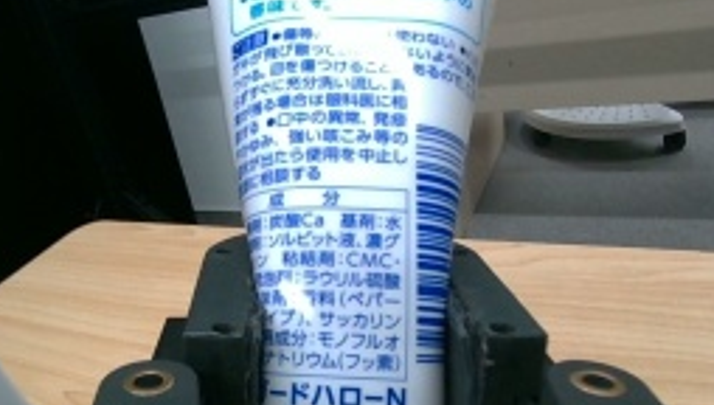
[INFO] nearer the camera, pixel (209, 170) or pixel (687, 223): pixel (687, 223)
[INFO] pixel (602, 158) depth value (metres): 1.66
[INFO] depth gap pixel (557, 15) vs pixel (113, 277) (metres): 0.76
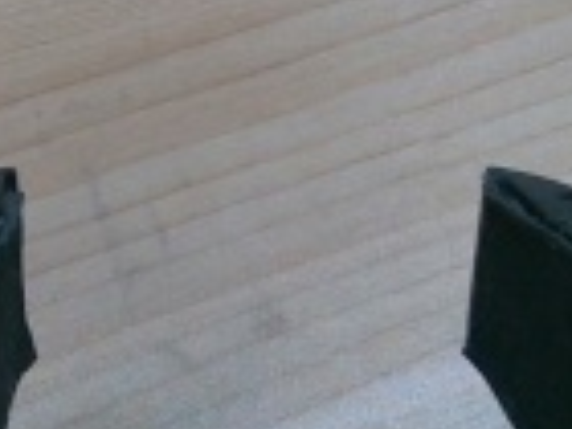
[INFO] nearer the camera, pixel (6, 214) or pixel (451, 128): pixel (6, 214)
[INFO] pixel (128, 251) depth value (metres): 0.15
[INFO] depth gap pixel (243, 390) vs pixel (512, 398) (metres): 0.04
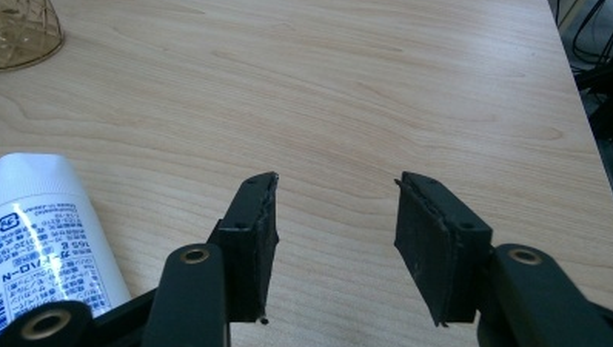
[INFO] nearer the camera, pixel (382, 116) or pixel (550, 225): pixel (550, 225)
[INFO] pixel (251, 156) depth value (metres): 0.20
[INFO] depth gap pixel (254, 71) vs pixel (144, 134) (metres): 0.04
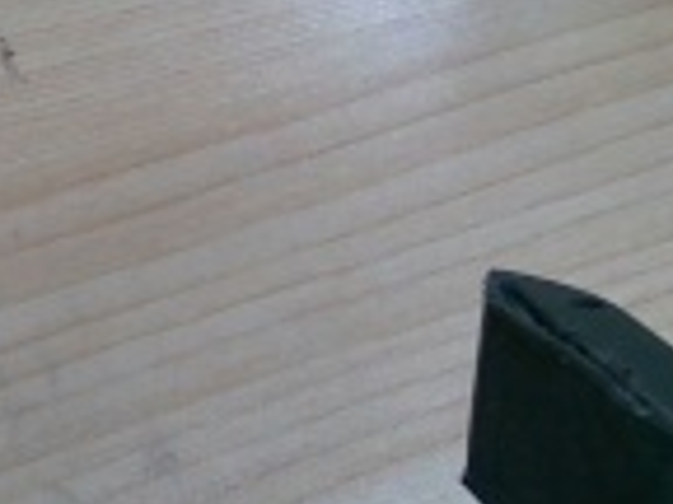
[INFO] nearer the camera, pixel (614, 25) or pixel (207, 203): pixel (207, 203)
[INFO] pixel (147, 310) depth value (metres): 0.17
